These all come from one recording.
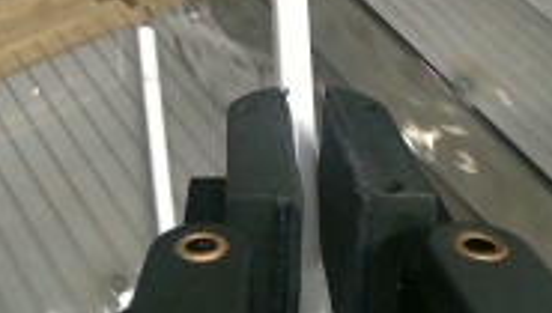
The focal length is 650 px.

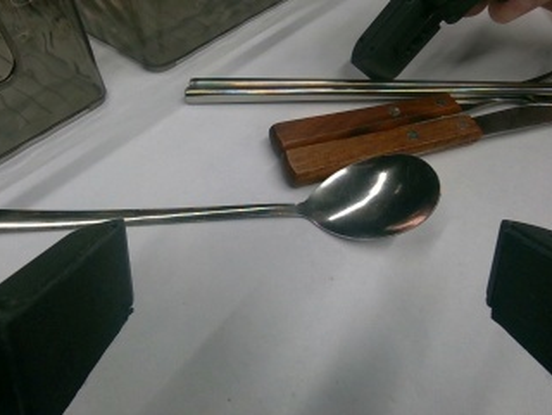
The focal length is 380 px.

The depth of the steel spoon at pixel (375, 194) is 5.9 in.
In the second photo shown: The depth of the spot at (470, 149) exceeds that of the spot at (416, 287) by 1.8 in.
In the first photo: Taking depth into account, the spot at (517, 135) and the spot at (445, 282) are 9.5 in apart.
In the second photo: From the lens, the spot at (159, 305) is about 5.1 in away.
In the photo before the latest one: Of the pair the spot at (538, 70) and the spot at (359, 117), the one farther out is the spot at (538, 70).
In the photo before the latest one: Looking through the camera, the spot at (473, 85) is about 11.9 in away.
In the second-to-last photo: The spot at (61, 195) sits 9.4 in from the camera.
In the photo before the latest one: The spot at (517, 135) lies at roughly 11.5 in from the camera.
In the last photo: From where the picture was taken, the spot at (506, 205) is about 6.4 in away.
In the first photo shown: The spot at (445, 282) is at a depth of 2.7 in.
